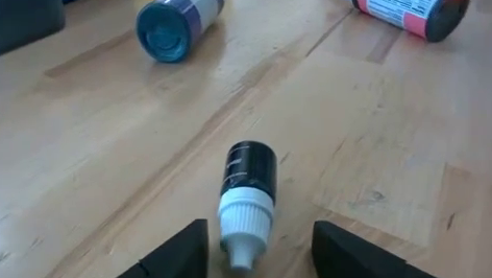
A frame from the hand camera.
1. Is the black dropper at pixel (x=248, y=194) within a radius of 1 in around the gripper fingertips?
yes
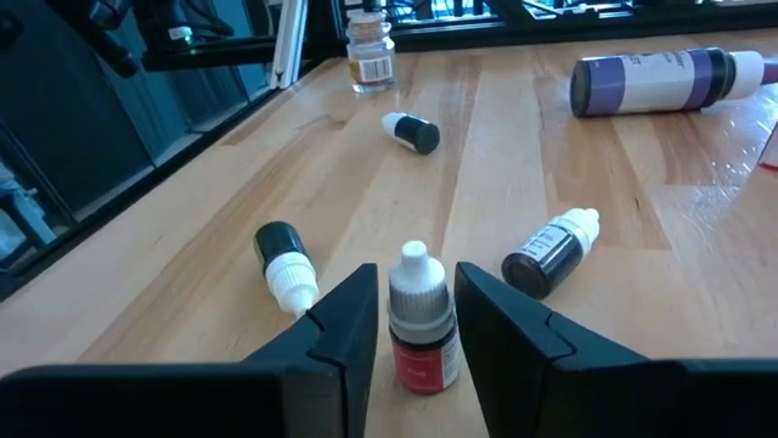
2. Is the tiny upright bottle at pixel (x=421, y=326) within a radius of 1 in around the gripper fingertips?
yes
